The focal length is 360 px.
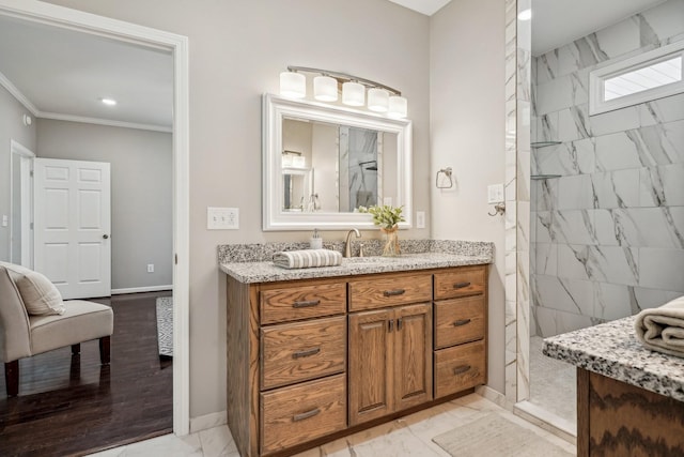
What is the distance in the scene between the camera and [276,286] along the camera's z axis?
1.66 meters

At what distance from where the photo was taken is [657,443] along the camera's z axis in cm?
57

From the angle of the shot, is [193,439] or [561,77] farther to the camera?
[561,77]

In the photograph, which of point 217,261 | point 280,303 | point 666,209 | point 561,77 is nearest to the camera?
point 280,303

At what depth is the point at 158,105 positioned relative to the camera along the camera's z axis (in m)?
4.80

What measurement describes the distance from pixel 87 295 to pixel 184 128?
470 cm

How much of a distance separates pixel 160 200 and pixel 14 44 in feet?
9.86

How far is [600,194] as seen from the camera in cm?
290

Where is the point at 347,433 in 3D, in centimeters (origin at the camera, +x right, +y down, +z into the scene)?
(3, 109, 192)

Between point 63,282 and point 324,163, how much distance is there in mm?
4870

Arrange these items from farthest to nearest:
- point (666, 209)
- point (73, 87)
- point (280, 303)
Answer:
point (73, 87)
point (666, 209)
point (280, 303)

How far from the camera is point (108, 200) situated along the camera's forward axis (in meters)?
5.43

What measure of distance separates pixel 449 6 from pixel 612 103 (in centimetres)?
148

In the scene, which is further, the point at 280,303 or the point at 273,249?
the point at 273,249

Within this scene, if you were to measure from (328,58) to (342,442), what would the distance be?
2.28 m

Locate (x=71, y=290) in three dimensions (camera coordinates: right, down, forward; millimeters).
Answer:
(-3890, 890, 5191)

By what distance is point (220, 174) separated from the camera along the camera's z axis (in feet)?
6.71

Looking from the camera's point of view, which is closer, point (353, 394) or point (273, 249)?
point (353, 394)

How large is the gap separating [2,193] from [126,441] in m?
3.74

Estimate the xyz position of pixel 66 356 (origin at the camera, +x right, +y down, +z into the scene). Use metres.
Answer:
(-2.35, 1.09, 3.08)

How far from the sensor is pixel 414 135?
2.72m

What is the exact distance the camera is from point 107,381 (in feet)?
8.56

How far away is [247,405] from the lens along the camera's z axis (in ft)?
5.38
